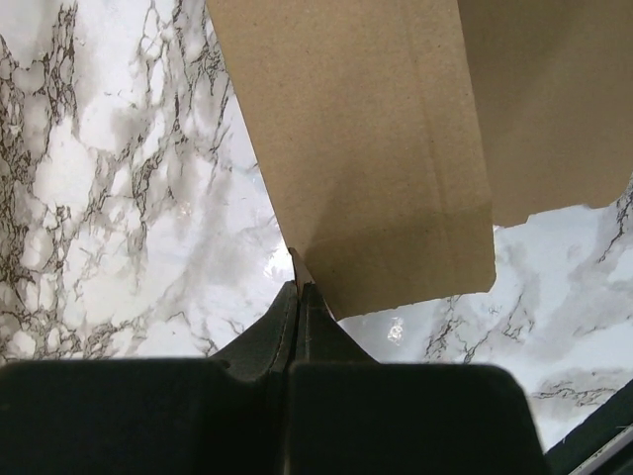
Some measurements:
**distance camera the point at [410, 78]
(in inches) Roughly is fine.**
The camera is separated from the point at [410, 78] by 4 in.

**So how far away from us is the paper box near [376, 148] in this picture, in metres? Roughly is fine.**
Along the camera's viewing axis, the paper box near [376, 148] is 0.12 m out.

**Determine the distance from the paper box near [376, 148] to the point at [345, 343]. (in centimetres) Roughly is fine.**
As the crow flies, the paper box near [376, 148] to the point at [345, 343] is 6 cm.

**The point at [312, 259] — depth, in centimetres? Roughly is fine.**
Seen from the camera, the point at [312, 259] lies at a depth of 13 cm.

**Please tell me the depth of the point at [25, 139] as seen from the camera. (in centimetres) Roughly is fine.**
The z-distance from the camera to the point at [25, 139] is 25 cm.

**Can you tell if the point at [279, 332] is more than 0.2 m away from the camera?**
Nope

